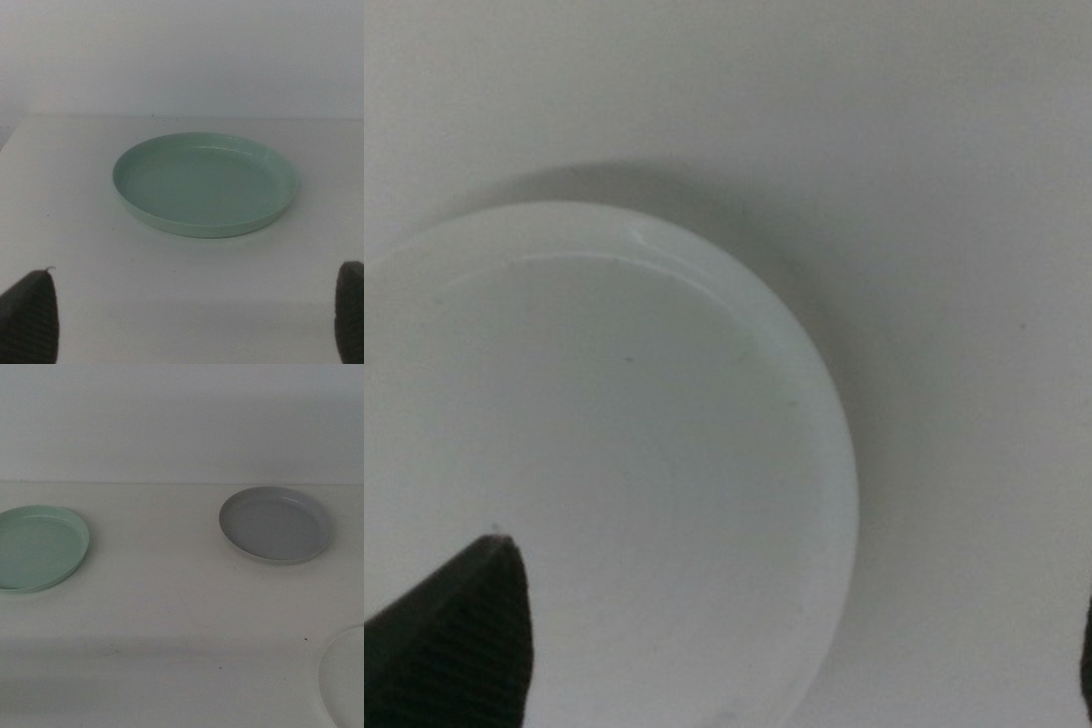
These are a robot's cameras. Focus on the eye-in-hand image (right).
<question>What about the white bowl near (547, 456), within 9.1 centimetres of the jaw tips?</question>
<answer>nope</answer>
